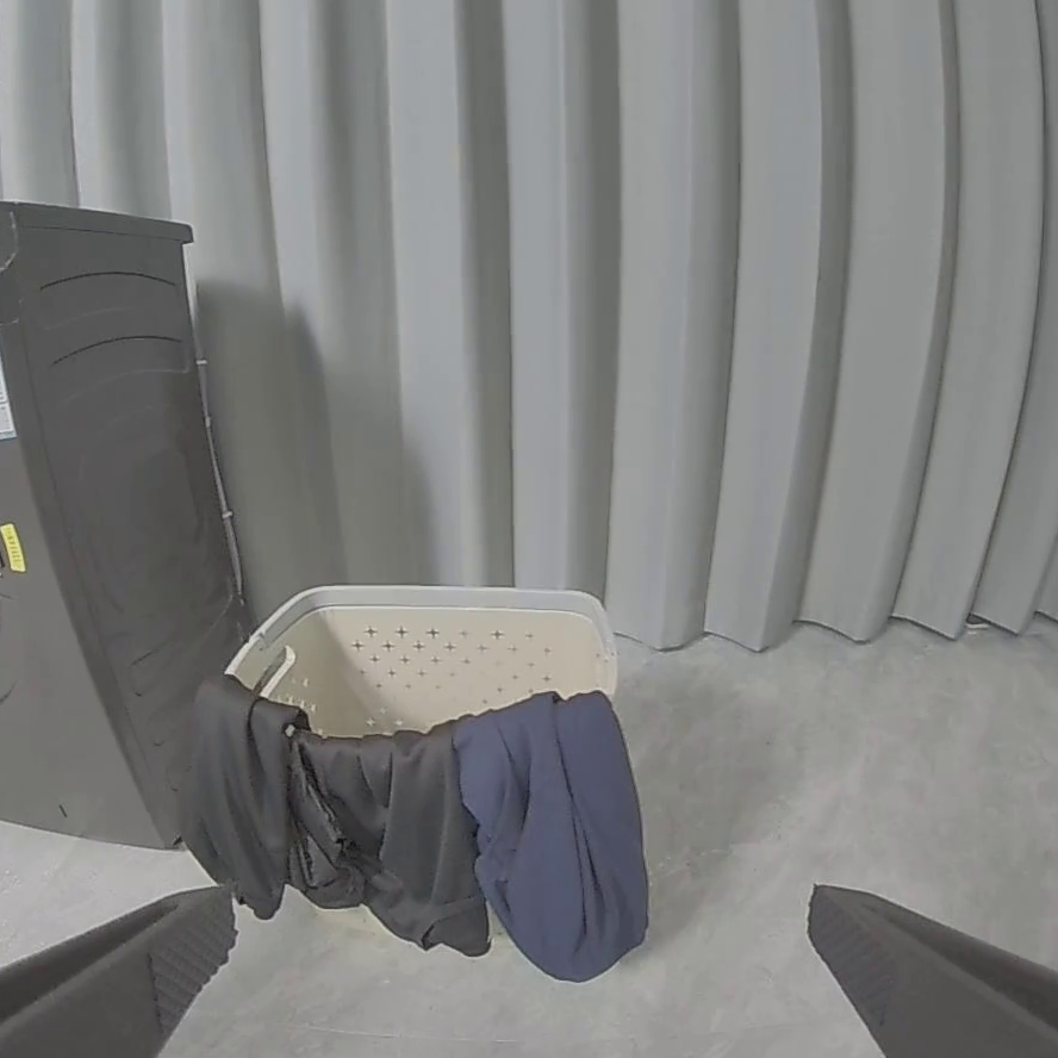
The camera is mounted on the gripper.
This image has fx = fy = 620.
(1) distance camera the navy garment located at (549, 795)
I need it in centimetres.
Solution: Close to 48.2 cm.
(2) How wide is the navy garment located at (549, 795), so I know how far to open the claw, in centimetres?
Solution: That'd be about 14.5 cm.
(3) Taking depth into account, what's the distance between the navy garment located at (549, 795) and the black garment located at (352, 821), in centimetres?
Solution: 19.6 cm
